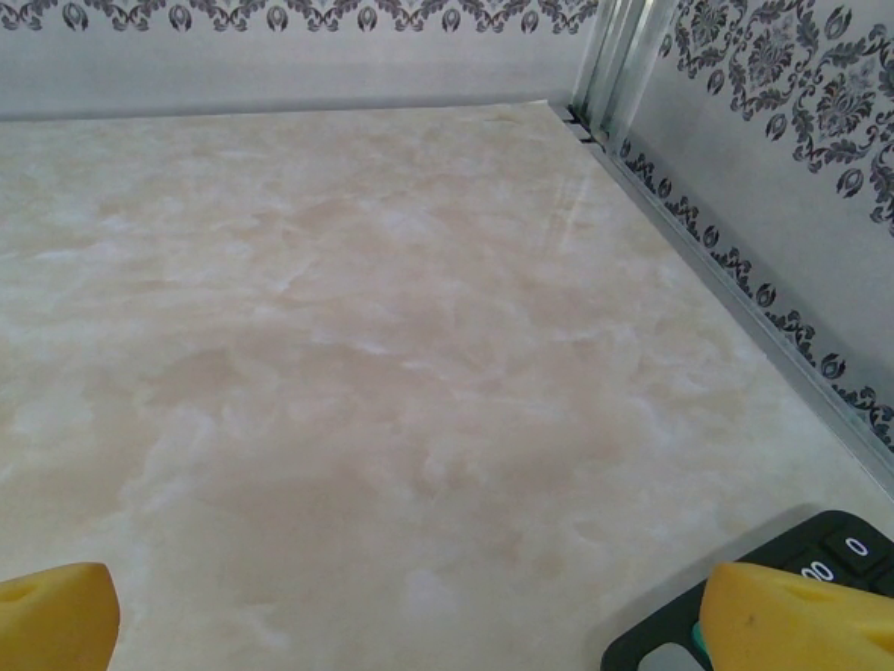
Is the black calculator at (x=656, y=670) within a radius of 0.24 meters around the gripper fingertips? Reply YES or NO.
YES

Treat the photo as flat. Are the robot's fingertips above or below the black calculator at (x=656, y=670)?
above

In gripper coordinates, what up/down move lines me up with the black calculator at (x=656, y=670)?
0.075 meters down

